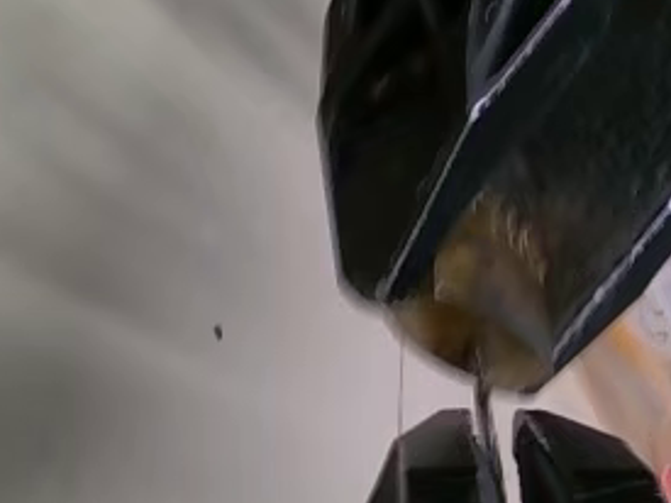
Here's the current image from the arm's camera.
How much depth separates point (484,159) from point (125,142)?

The difference in camera distance, point (125,142) minus point (484,159), is 12.8 centimetres.

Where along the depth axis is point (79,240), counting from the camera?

Seen from the camera, point (79,240) lies at a depth of 19.2 centimetres.

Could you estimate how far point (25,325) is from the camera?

The picture puts point (25,325) at a depth of 17.5 centimetres.

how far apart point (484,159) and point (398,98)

From point (484,159) to point (398,98) it is 1.0 centimetres.

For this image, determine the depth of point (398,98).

The range from the camera to point (398,98) is 8.7 centimetres.

